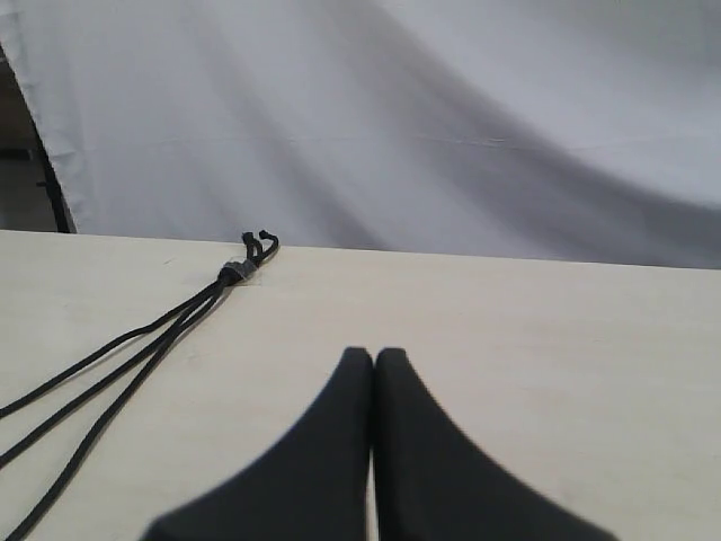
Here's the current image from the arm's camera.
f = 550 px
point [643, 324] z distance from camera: 54 cm.
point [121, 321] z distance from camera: 58 cm.
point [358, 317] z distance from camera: 57 cm.
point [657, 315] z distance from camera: 56 cm.
